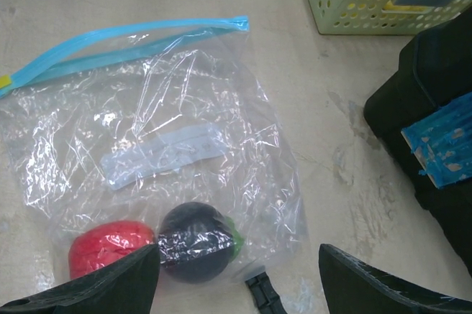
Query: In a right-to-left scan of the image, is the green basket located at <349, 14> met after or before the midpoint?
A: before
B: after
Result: A
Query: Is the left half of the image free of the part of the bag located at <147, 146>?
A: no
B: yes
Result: A
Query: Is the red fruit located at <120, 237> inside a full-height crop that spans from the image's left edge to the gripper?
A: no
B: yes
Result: B
